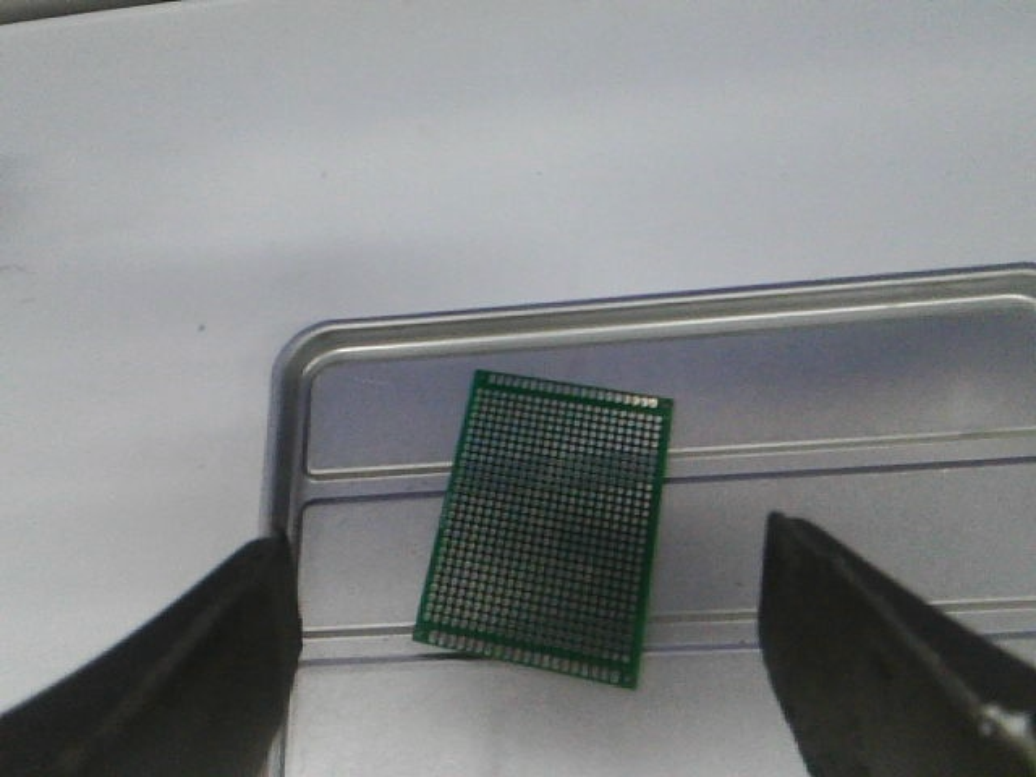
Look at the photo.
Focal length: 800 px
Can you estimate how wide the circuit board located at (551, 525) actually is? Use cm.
To fit around the circuit board located at (551, 525), the fingers should spread 6.1 centimetres.
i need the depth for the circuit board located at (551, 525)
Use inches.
The range from the camera to the circuit board located at (551, 525) is 8.8 inches.
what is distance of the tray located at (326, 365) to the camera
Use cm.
The distance between the lens and the tray located at (326, 365) is 25.2 centimetres.
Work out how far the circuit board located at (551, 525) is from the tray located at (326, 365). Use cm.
A straight line from the circuit board located at (551, 525) to the tray located at (326, 365) would be 8.8 centimetres long.
